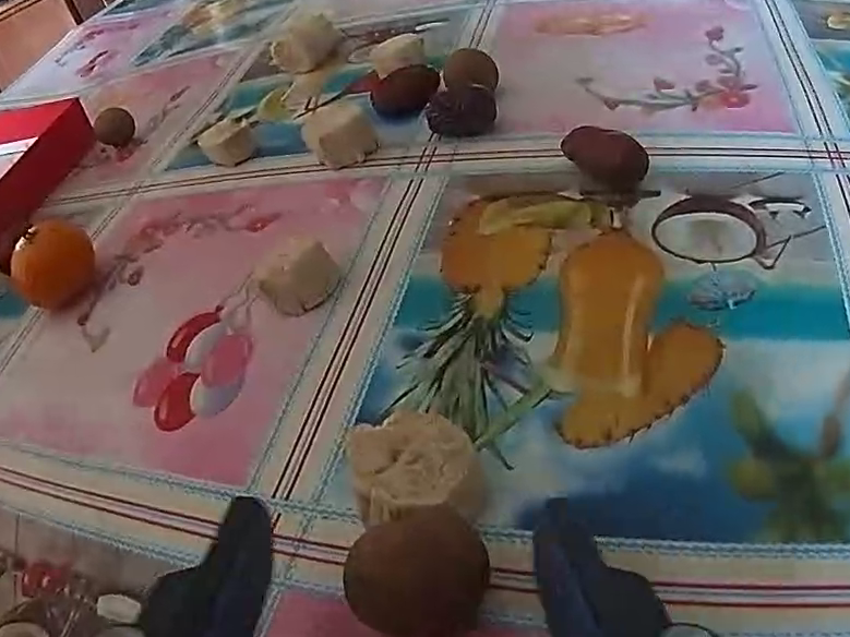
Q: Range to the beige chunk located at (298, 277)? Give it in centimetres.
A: Roughly 19.3 centimetres
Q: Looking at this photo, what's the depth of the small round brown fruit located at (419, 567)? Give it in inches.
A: Roughly 4.4 inches
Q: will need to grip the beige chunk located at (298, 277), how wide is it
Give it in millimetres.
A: Roughly 23 millimetres
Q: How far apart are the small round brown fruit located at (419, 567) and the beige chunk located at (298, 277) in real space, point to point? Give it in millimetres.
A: Roughly 105 millimetres
